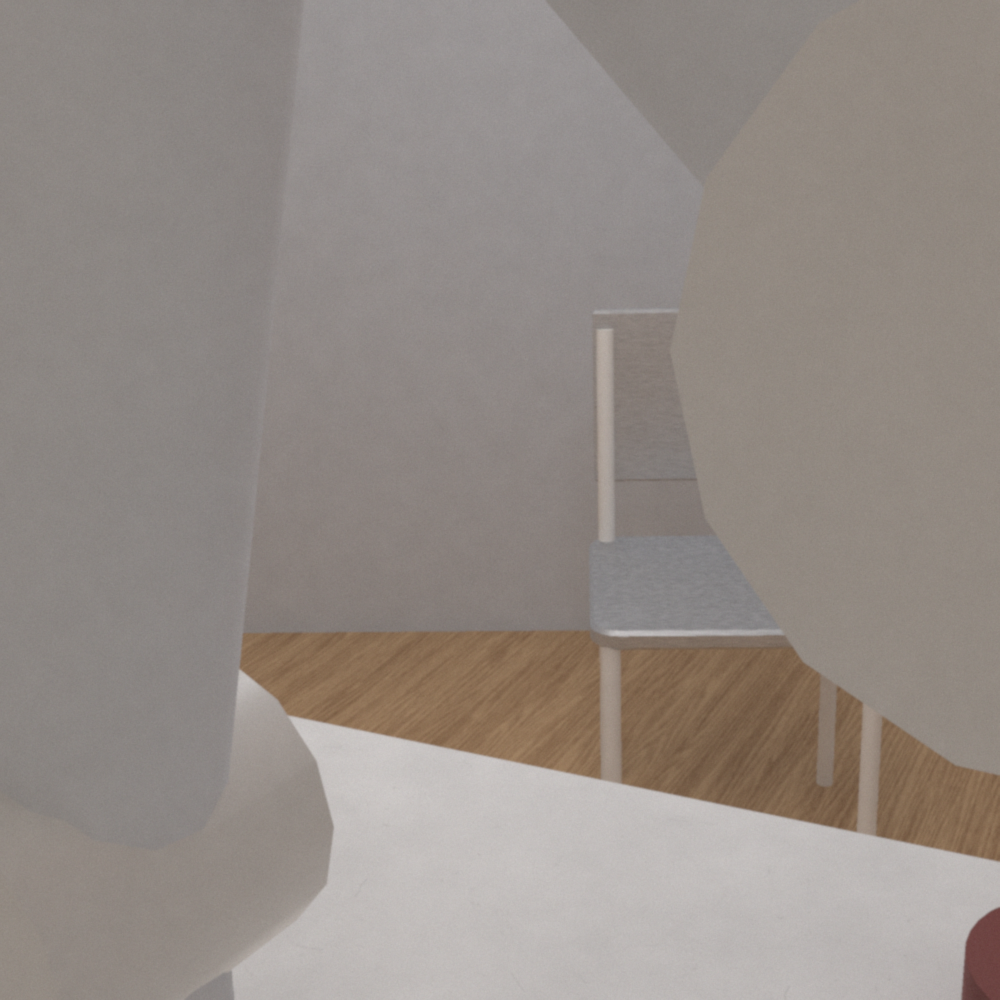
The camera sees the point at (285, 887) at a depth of 19.2 in.
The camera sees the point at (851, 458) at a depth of 7.7 in.
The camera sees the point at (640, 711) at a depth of 115.8 in.
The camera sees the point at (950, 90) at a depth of 6.9 in.
